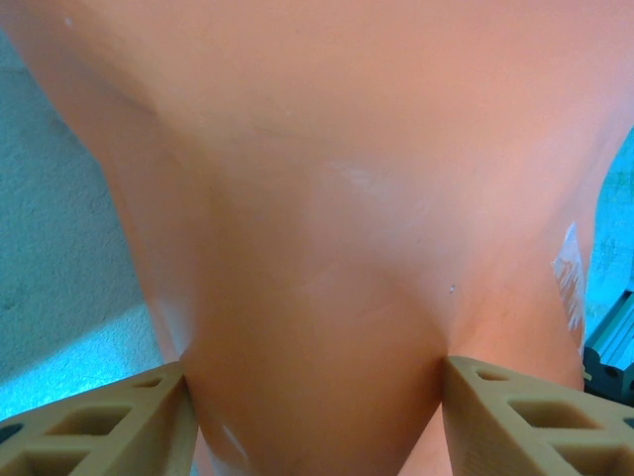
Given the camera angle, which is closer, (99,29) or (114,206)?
(99,29)

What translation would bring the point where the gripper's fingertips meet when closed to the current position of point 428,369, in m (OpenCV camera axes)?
(0.029, 0.000, 0.004)

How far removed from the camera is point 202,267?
3.47 inches

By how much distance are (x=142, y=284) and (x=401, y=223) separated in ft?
0.25

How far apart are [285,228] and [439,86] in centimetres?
6.9

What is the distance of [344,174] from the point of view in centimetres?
10.0

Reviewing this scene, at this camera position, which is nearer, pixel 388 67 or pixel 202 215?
pixel 202 215

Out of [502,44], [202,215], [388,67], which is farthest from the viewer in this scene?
[502,44]

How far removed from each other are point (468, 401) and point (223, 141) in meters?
0.08

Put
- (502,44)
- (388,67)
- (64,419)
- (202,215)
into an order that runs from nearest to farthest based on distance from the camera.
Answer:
1. (64,419)
2. (202,215)
3. (388,67)
4. (502,44)

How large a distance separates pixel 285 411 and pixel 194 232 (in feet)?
0.15

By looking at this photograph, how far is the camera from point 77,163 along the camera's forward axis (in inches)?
3.86

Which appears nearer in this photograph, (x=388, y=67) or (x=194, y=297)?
(x=194, y=297)

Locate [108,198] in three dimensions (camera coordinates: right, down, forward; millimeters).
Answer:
(-55, -10, 104)

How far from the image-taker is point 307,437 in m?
0.08

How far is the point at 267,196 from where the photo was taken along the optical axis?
0.295 feet

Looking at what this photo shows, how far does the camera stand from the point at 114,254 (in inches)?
4.21

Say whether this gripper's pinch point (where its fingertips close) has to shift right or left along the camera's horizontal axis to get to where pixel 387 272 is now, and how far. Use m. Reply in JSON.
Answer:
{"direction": "right", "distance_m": 0.018}

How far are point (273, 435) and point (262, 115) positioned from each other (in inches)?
2.89

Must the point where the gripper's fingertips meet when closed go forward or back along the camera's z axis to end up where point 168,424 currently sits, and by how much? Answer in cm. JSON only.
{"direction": "back", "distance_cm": 1.9}

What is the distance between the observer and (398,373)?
0.09m

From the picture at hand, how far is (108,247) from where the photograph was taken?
106mm

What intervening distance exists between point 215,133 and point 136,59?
0.02 metres

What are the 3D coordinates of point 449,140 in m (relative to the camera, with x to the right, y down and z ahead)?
(0.042, -0.029, 0.119)

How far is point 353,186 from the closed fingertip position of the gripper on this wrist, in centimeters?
4.8

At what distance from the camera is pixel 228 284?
8.6 cm

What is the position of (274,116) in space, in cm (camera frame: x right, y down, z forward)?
(-0.9, -2.9, 9.5)
